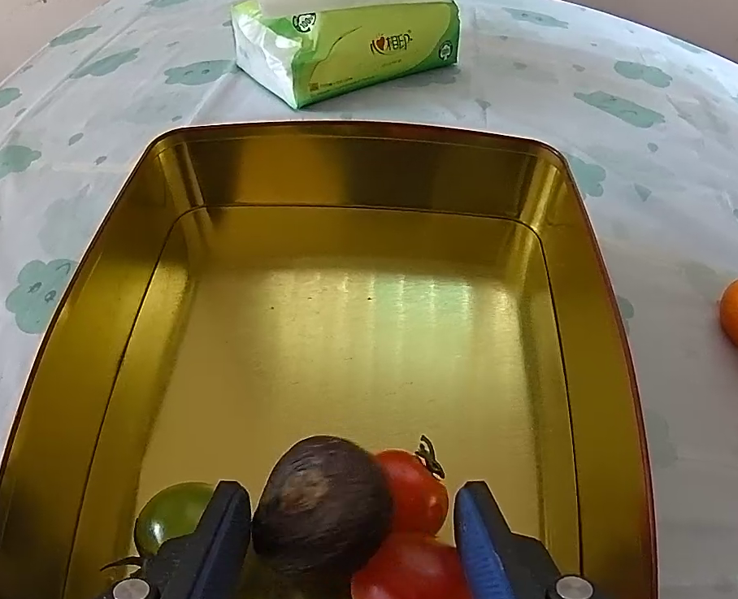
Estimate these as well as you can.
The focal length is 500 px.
> Which is closer to the camera if you compare the green tissue pack located at (348, 41) and the gold-lined tin located at (594, 271)?
The gold-lined tin.
> Which is closer to the camera if you compare the dark brown round fruit located at (321, 509) and the point at (540, 376)?
The dark brown round fruit located at (321, 509).
> Which is closer to the camera if you compare the point at (190, 257) and the point at (583, 434)?
The point at (583, 434).
> Which is closer to the camera if you compare the point at (421, 246) and the point at (410, 475)?
The point at (410, 475).
